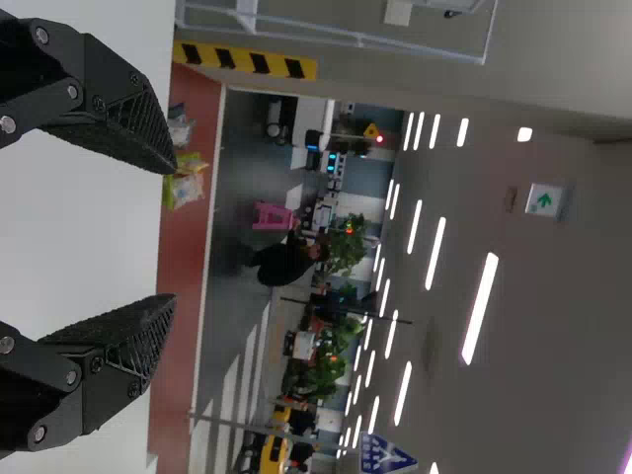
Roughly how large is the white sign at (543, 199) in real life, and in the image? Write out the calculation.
Physical span ≈ 24.8 cm
Edges: (528, 197), (561, 203)
Apparent span = √((561 − 528)² + (203 − 197)²) = 34 px
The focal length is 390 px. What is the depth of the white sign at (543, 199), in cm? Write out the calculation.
Depth = focal length × physical span ÷ apparent span = 390 × 24.8 ÷ 34 = 284.5 cm
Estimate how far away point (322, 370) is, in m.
11.058
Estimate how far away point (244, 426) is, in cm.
340.7
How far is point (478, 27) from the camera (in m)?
1.874
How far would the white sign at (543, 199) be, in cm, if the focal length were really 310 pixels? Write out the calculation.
Depth = focal length × physical span ÷ apparent span = 310 × 24.8 ÷ 34 = 226.1 cm
